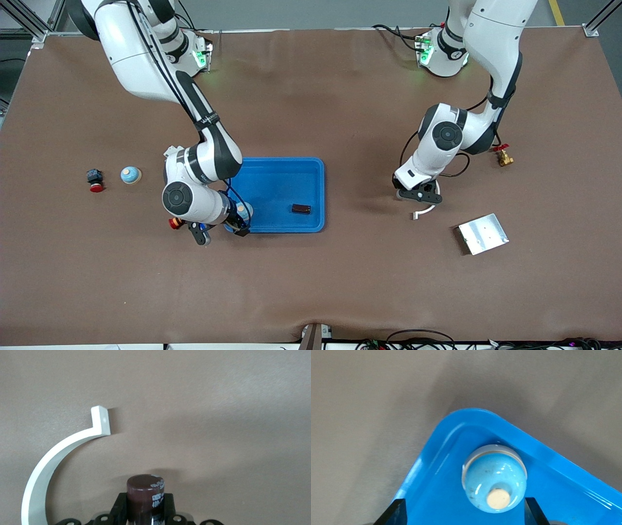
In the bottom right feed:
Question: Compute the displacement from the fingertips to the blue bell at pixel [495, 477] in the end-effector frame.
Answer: 2.5 cm to the right, 1.7 cm up, 0.9 cm forward

